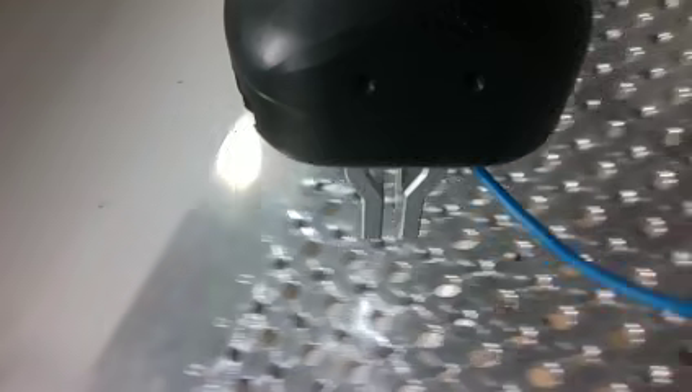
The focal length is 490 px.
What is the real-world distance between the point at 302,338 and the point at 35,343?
135mm

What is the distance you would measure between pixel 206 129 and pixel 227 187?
44 millimetres

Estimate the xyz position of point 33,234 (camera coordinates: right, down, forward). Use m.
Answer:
(-0.172, 0.012, 0.269)

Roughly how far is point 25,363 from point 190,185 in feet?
0.363

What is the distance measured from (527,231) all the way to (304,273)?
9.2cm

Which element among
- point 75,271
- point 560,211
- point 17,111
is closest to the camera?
point 560,211

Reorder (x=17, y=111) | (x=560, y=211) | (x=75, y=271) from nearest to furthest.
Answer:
(x=560, y=211), (x=75, y=271), (x=17, y=111)

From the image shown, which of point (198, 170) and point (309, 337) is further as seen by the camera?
point (198, 170)

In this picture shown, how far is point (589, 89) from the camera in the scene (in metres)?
0.213

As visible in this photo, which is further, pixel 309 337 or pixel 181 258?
pixel 181 258

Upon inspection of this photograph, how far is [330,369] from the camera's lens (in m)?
0.187

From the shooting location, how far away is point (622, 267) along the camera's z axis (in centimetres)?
17.5

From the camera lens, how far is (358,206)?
0.714ft

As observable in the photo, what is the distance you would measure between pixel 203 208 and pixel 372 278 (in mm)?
96

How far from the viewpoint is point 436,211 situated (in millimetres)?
206

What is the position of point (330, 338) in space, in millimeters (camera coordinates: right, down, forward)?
(-8, 49, 192)

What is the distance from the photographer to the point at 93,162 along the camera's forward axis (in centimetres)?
28.3

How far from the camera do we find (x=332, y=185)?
0.746 ft

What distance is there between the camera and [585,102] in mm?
211

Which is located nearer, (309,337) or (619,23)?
(309,337)

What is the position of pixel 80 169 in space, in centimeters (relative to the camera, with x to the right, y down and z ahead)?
(-15.4, -2.4, 28.3)

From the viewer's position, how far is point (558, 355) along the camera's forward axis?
0.168m

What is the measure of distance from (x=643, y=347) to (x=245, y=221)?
0.165 meters
